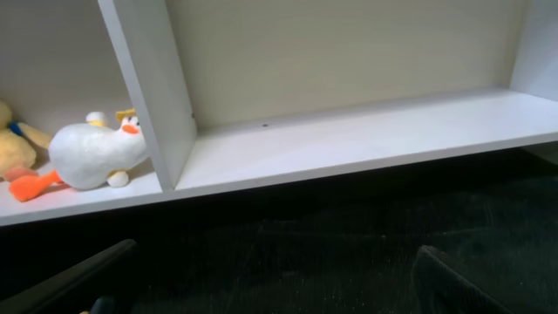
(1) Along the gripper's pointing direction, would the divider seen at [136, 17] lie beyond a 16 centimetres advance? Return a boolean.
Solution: True
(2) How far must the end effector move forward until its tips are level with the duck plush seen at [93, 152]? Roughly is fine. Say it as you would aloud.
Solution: Nineteen centimetres
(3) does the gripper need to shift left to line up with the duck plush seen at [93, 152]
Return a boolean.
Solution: True
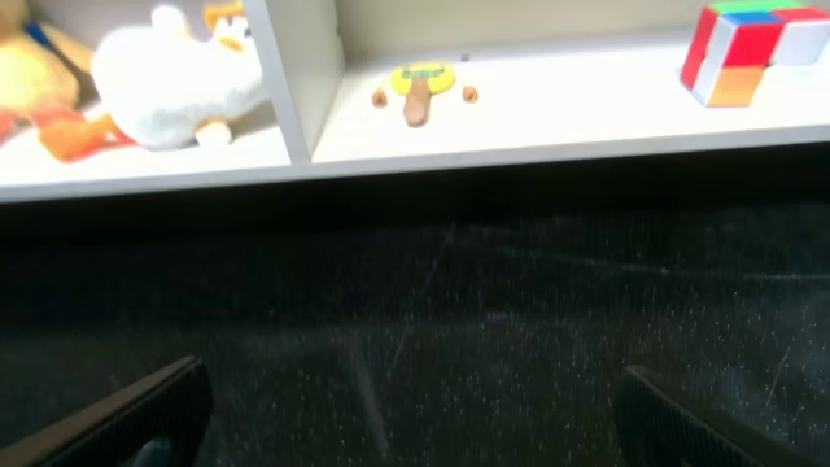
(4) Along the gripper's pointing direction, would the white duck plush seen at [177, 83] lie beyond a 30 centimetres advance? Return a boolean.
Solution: False
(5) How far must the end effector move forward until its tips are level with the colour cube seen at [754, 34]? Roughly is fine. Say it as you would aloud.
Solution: Twenty centimetres
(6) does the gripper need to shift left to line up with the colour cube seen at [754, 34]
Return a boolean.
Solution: False
